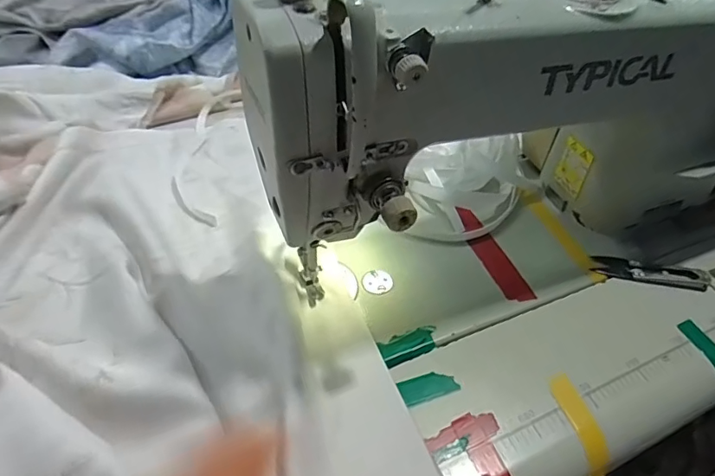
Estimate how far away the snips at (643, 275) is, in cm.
44.8
